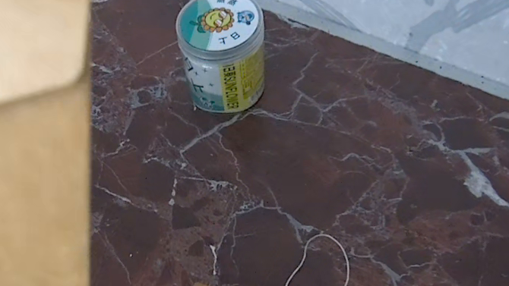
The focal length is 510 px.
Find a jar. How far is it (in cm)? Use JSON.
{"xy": [221, 23], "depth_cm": 48.7}
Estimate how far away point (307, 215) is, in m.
0.467
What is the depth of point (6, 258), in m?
0.109
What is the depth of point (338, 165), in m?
0.490
